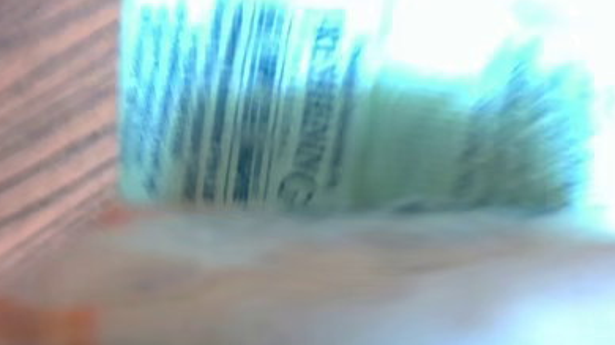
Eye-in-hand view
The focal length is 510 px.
| the spot at pixel column 10, row 114 observed depth (inches) | 6.2 |
| the spot at pixel column 57, row 13 to the spot at pixel column 38, row 326 straight line (inches) | 3.7 |
| Euclidean distance the spot at pixel column 22, row 238 to the spot at pixel column 62, row 298 (inches) | 0.8 |
| distance camera to the spot at pixel column 57, row 13 (inches) | 6.2 |
| the spot at pixel column 52, row 323 distance from lens (inches) | 6.2 |
| viewer distance to the spot at pixel column 40, row 314 (inches) | 6.2 |
| depth of the spot at pixel column 22, row 238 (inches) | 6.2 |
| the spot at pixel column 62, row 298 distance from lens (inches) | 6.2 |
